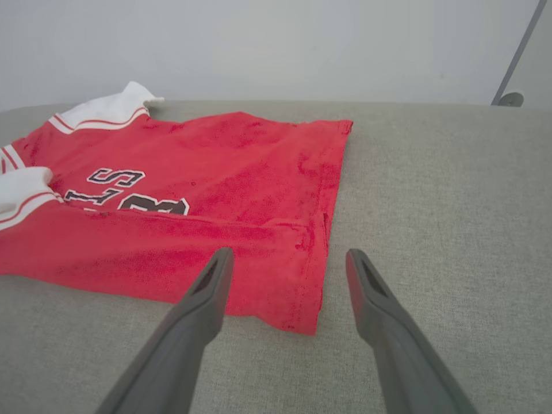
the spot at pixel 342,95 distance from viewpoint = 22 in
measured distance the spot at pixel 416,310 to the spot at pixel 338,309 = 2 in
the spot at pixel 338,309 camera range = 8 in
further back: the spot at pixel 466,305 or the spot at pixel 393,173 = the spot at pixel 393,173
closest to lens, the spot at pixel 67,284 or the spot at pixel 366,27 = the spot at pixel 67,284
